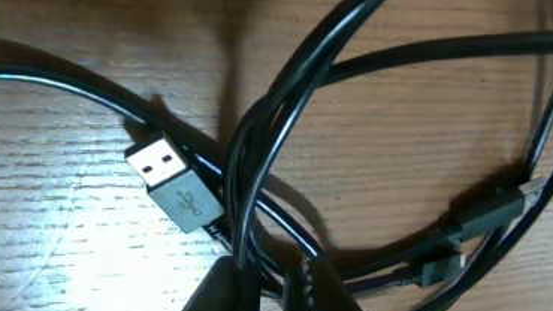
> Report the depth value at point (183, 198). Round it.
14 centimetres
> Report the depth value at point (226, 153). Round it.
14 centimetres
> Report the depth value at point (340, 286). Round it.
8 centimetres
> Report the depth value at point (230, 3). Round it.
13 centimetres
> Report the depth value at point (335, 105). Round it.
15 centimetres
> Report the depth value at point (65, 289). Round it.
15 centimetres
